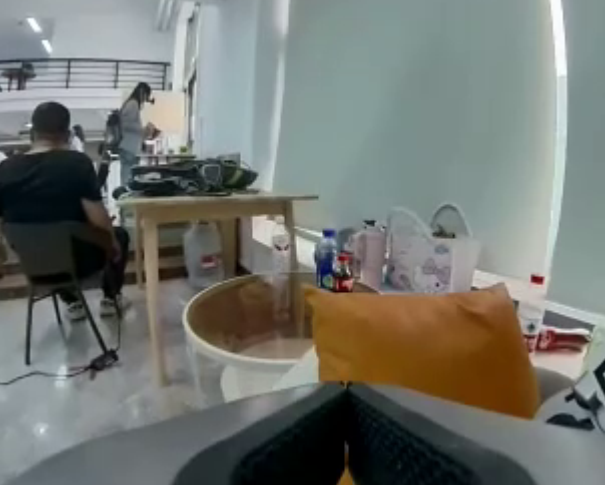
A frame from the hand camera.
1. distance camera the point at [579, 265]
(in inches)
From the lens, the point at [579, 265] is about 24.0 inches away.
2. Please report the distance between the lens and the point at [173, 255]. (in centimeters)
The distance between the lens and the point at [173, 255] is 256.7 centimeters.
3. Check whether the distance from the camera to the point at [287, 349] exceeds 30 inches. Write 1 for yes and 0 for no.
1
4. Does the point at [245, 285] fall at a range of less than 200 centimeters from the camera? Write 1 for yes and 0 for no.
1
